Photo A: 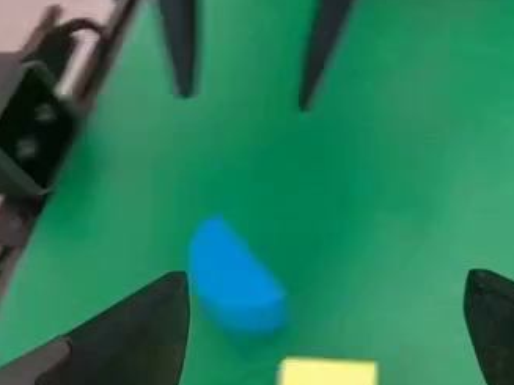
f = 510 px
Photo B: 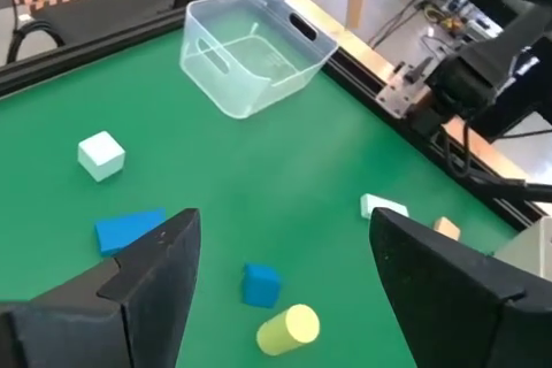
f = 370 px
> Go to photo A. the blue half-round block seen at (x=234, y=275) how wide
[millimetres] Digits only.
24
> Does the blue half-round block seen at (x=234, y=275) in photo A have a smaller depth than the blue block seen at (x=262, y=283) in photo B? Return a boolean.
true
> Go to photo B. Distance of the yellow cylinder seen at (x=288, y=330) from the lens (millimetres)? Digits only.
285
